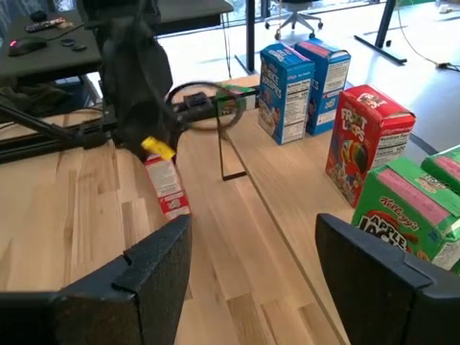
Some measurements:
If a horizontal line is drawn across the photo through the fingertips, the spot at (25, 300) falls below it.
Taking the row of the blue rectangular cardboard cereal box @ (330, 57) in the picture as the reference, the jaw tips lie below it.
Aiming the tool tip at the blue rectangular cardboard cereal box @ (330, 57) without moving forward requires 120 millimeters right and 54 millimeters up.
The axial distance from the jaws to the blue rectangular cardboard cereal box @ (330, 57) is 329 millimeters.
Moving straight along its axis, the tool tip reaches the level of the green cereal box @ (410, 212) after 101 millimeters.
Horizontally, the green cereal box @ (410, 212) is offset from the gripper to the right.
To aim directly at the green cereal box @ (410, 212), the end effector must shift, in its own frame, down.
